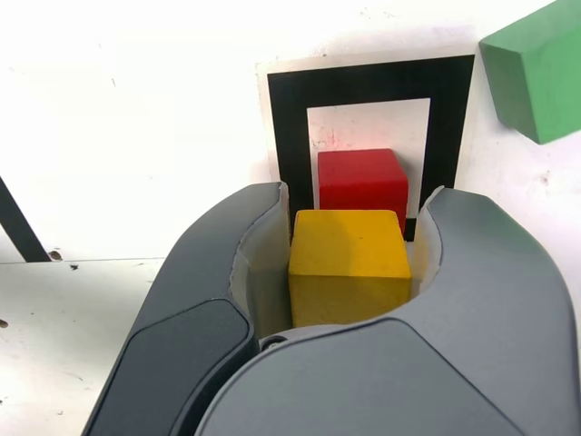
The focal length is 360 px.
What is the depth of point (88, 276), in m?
0.253
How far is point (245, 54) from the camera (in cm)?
16.8
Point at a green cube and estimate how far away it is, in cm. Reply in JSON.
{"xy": [531, 58], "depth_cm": 12.7}
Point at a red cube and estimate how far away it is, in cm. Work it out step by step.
Location: (358, 179)
Endpoints: (319, 191), (407, 191)
Span in pixels = 407 - 319 = 88 px
Physical span ≈ 3.8 cm
Distance from the camera = focal length × physical span / span in pixels = 360 × 3.8 / 88 = 15.5 cm
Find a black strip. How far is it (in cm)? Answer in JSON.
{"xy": [19, 231], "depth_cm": 23.5}
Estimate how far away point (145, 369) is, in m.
0.063
